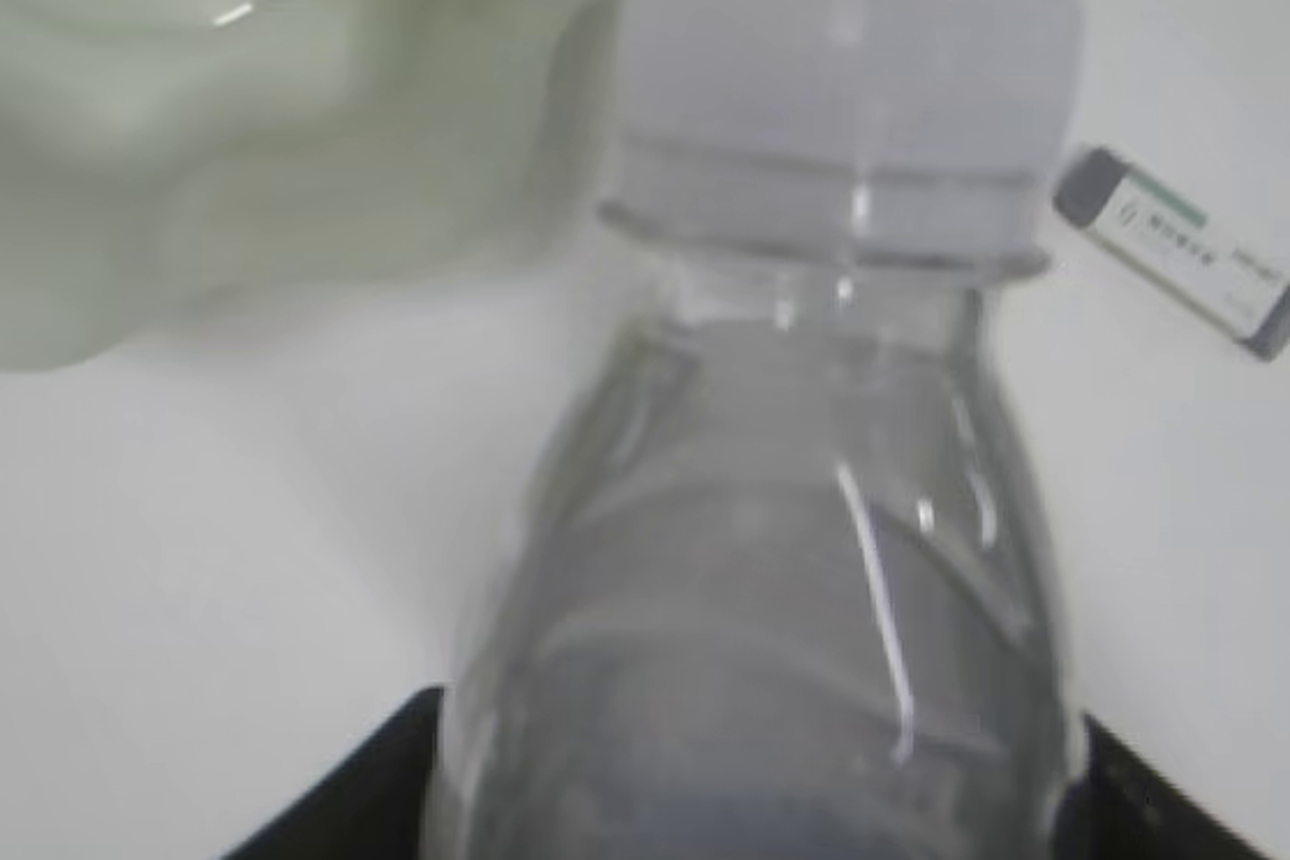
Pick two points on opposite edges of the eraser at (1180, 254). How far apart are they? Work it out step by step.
Actual span ≈ 1.7 cm
Opposite edges: (1160, 283), (1208, 216)
Span in pixels = √((1208 - 1160)² + (283 - 216)²) = 82 px
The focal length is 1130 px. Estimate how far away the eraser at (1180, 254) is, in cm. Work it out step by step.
Depth = focal length · actual span / span in pixels = 1130 · 1.7 / 82 = 23.4 cm
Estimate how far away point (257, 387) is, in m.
0.242
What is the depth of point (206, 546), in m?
0.246
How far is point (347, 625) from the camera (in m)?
0.252
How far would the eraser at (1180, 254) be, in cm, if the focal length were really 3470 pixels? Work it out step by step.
Depth = focal length · actual span / span in pixels = 3470 · 1.7 / 82 = 71.9 cm
